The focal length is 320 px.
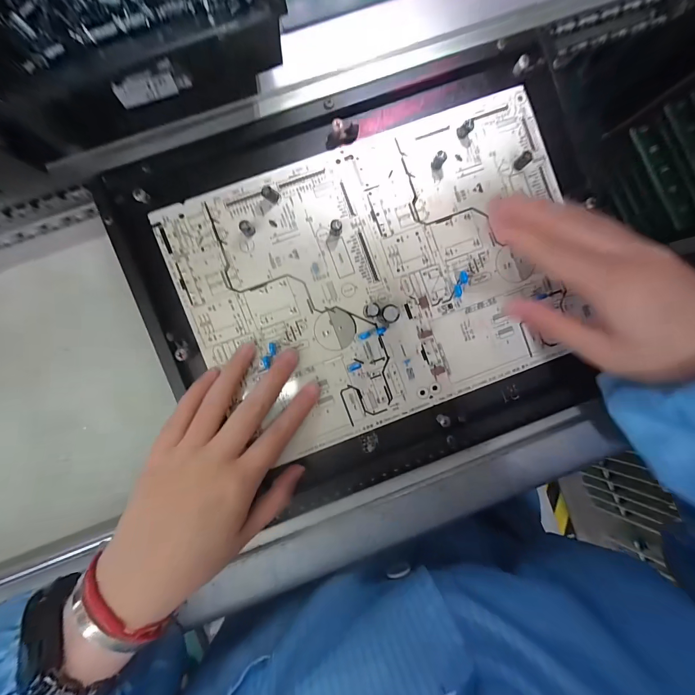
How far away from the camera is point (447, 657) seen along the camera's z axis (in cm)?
17.1

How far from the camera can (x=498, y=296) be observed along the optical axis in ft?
0.797

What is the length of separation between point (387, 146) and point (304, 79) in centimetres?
7.2

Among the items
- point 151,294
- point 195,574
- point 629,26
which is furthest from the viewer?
point 629,26

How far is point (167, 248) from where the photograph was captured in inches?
8.94

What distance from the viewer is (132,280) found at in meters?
0.218

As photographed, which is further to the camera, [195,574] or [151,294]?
[151,294]

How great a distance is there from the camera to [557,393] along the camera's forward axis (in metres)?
0.245

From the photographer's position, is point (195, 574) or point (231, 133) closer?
point (195, 574)

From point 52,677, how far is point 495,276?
342mm

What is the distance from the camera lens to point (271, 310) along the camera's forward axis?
0.233m

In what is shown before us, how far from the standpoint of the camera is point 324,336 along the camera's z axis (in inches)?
9.26

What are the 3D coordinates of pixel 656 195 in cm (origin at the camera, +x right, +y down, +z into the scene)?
(39.7, -19.6, 41.7)

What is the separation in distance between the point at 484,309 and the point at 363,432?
0.418 ft

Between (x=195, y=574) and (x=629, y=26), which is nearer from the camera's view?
(x=195, y=574)

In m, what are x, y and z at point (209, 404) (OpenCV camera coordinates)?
(-0.087, 0.036, 0.205)

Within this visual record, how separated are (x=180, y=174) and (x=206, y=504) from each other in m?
0.218

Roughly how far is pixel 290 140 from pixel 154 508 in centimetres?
25.4

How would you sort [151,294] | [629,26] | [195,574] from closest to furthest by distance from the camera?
1. [195,574]
2. [151,294]
3. [629,26]

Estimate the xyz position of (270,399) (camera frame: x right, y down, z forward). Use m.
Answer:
(-0.050, 0.034, 0.212)

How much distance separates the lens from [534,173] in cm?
24.1

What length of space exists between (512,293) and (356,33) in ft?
0.707

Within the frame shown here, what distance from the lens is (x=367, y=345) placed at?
23.7 centimetres
